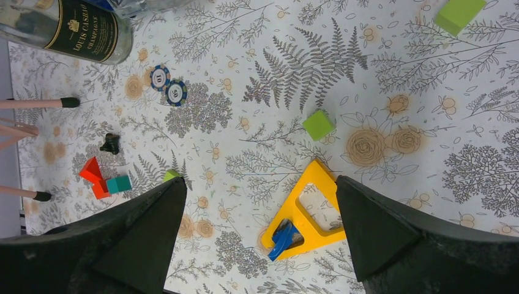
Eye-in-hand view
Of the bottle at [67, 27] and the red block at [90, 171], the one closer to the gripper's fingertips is the bottle.
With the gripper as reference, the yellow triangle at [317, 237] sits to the right.
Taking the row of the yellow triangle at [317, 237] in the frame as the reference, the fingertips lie above it.
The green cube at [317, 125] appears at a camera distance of 29.0 centimeters.
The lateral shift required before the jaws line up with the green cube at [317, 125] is 6.2 centimeters to the right.
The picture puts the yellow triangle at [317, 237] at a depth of 30.8 centimeters.
